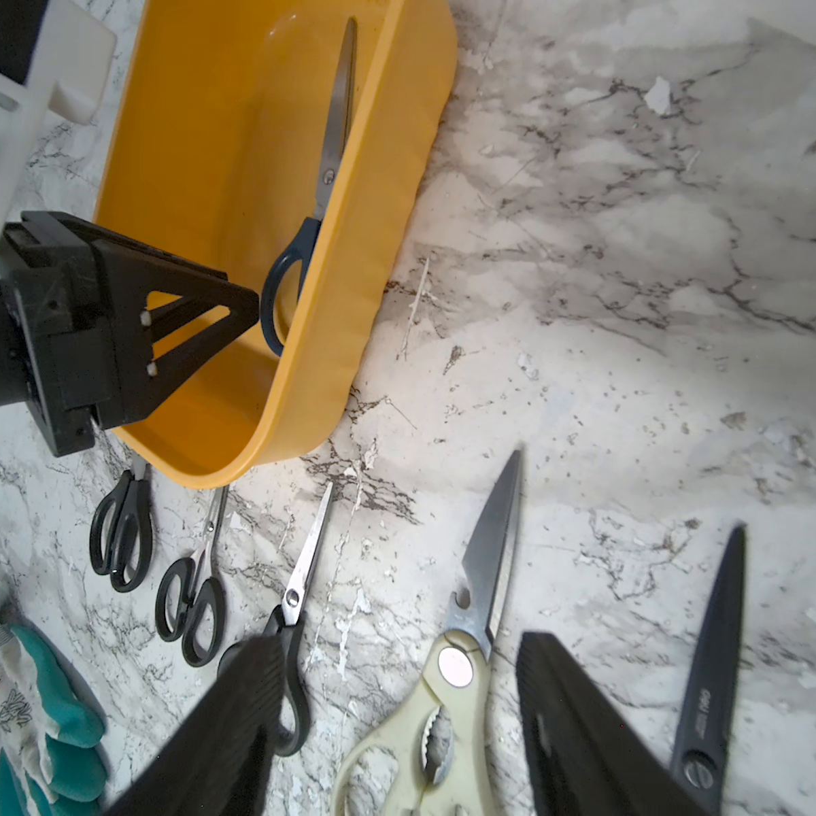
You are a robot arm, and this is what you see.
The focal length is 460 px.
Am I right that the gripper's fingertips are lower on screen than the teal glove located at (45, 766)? No.
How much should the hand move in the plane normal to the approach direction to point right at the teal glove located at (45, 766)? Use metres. It's 0.243 metres to the left and 0.271 metres down in the gripper's frame.
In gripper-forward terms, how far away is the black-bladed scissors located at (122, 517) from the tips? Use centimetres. Something like 18.8 centimetres.
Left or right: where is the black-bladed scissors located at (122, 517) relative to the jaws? My answer: left.
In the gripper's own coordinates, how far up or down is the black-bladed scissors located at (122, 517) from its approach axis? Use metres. Move 0.119 metres down.
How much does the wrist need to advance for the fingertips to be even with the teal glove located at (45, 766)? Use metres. Looks like 0.118 metres.
